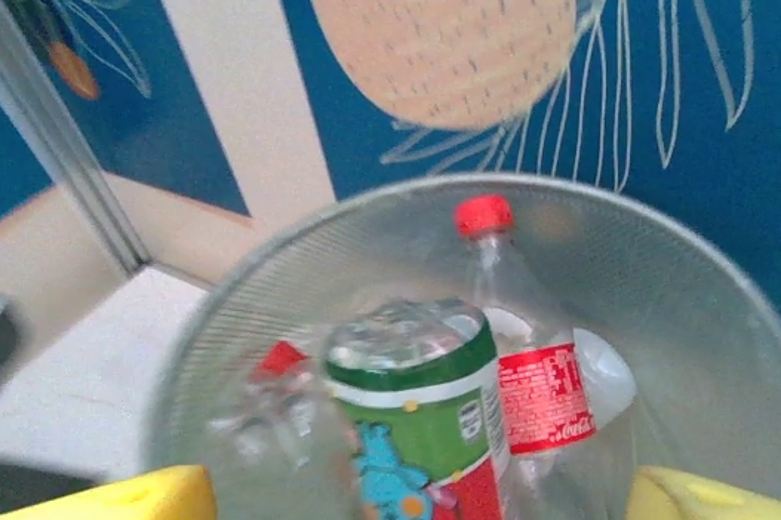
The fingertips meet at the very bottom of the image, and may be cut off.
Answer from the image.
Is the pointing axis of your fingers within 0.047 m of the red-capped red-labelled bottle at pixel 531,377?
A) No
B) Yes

A

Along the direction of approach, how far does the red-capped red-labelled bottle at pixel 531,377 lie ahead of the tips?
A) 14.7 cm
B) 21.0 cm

A

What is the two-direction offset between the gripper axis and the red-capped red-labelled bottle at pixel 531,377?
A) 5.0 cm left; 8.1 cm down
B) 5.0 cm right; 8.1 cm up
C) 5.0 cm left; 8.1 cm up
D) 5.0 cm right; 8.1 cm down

D

